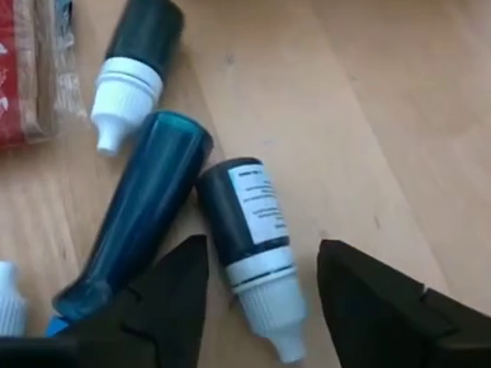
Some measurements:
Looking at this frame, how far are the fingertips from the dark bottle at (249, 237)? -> about 1.4cm
